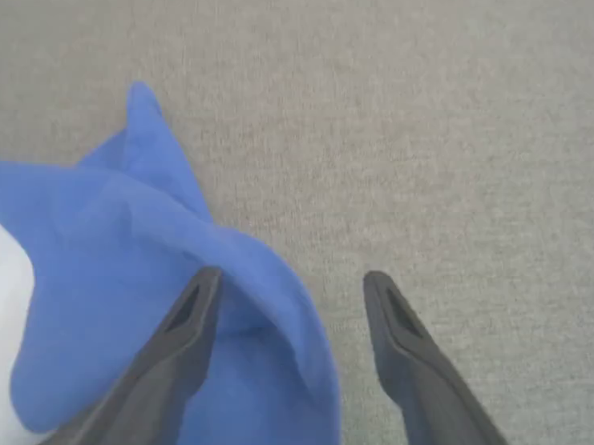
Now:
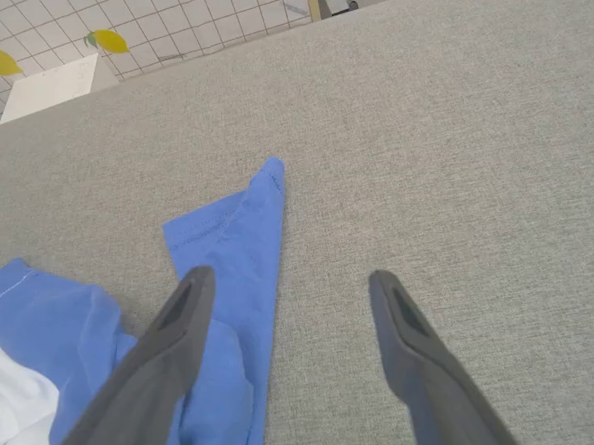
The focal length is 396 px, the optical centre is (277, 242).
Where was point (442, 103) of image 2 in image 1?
[483, 103]
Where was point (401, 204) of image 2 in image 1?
[426, 238]
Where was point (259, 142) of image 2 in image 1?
[236, 109]
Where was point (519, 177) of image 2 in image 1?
[569, 224]
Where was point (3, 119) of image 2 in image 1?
out of view
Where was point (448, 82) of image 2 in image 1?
[491, 74]
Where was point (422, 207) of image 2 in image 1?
[452, 247]
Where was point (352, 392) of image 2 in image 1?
out of view
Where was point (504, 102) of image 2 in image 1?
[556, 117]
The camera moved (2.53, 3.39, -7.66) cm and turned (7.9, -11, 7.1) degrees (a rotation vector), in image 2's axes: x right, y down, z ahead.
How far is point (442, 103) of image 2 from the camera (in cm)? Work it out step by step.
In image 1: (483, 103)
Lens distortion: small
Without the rotation = (483, 103) rotated by (-7.9, 11, -7.1) degrees = (561, 118)
Disparity in x = 561 - 442 = 119 px
Pixels from centre = 561 - 277 = 284 px
Depth = (focal length * move right - pixels from centre * move ahead) / disparity = (396 * 2.53 - 284 * (-7.66)) / 119 = (1001.88 - (-2175.44)) / 119 = 3177.32 / 119 = 26.7 cm
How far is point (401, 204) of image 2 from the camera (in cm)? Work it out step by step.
In image 1: (426, 238)
Lens distortion: small
Without the rotation = (426, 238) rotated by (-7.9, 11, -7.1) degrees = (523, 270)
Disparity in x = 523 - 401 = 122 px
Pixels from centre = 523 - 277 = 246 px
Depth = (focal length * move right - pixels from centre * move ahead) / disparity = (396 * 2.53 - 246 * (-7.66)) / 122 = (1001.88 - (-1884.36)) / 122 = 2886.24 / 122 = 23.7 cm
